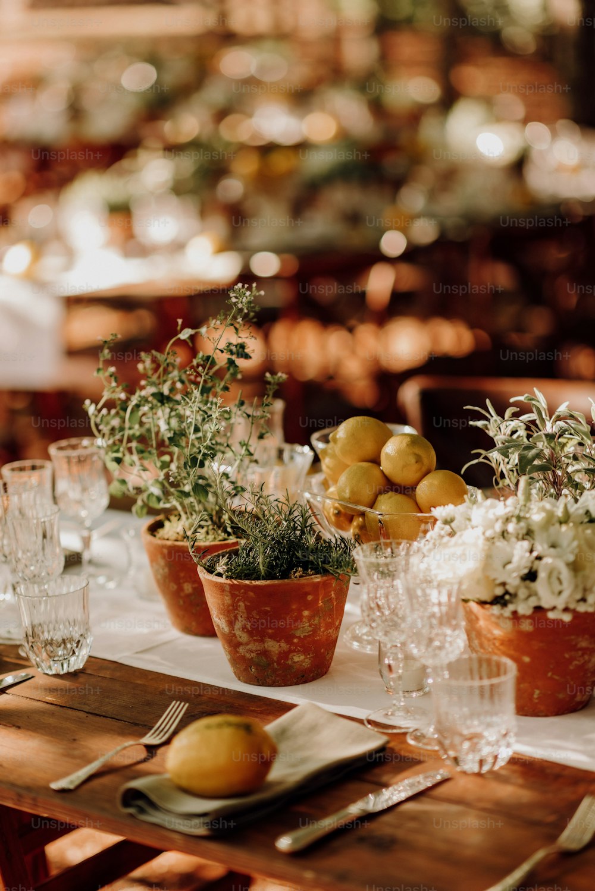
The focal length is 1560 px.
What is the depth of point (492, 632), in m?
1.40
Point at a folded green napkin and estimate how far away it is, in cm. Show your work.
Position in the image: (290, 774)
Edges: (146, 819), (386, 737)
Size in the image = √((386 − 146)² + (819 − 737)²) = 254 px
Real size ≈ 21.2 cm
Depth = focal length × real size ÷ size in the image = 1560 × 21.2 ÷ 254 = 130.2 cm
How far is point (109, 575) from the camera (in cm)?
191.6
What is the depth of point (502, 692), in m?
1.28
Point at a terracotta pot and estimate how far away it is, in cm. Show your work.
Position in the image: (276, 626)
Edges: (214, 621), (337, 630)
Size in the image = √((337 − 214)² + (630 − 621)²) = 123 px
Real size ≈ 11.9 cm
Depth = focal length × real size ÷ size in the image = 1560 × 11.9 ÷ 123 = 150.9 cm
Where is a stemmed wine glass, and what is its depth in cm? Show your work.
Position in the image: (435, 615)
Edges: (426, 748), (441, 544)
Size in the image = √((441 − 426)² + (748 − 544)²) = 205 px
Real size ≈ 18.0 cm
Depth = focal length × real size ÷ size in the image = 1560 × 18.0 ÷ 205 = 137.0 cm
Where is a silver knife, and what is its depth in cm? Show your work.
Position in the image: (359, 810)
Edges: (276, 847), (446, 771)
Size in the image = √((446 − 276)² + (847 − 771)²) = 186 px
Real size ≈ 15.1 cm
Depth = focal length × real size ÷ size in the image = 1560 × 15.1 ÷ 186 = 126.6 cm
